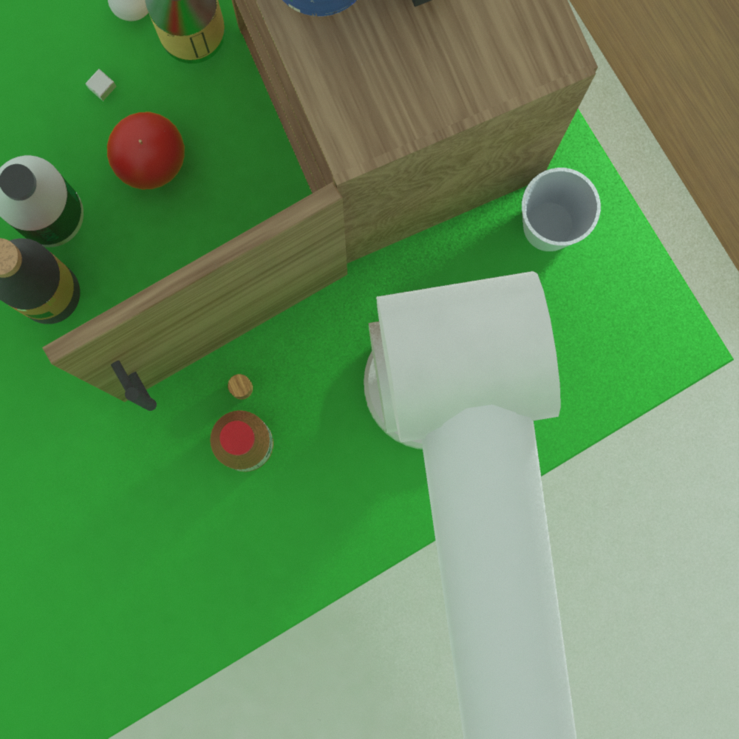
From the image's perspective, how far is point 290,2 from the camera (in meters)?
1.303

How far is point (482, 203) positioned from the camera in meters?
1.708

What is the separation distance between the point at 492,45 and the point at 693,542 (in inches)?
49.40

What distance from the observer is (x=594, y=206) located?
162.2 cm

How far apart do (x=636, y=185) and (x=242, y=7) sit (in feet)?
3.295

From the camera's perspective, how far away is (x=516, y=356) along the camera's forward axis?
110.4 centimetres

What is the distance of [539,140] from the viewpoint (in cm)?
149.5

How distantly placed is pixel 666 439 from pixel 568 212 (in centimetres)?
79.8

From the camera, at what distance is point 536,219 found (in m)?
1.712

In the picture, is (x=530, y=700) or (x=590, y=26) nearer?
(x=530, y=700)

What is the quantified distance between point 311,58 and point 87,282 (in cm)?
47.4

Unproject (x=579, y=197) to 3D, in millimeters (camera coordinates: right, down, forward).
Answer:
(193, -158, 1658)

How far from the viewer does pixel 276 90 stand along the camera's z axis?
5.198 ft

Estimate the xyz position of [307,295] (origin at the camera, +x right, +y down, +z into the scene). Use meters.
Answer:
(-0.058, -0.070, 1.693)

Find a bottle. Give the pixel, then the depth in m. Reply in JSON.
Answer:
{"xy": [39, 201], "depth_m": 1.580}

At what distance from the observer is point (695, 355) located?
1.706 metres

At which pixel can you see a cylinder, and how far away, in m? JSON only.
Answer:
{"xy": [240, 386], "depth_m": 1.668}

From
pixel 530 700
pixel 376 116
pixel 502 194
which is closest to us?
pixel 530 700

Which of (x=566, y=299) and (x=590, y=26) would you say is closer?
(x=566, y=299)
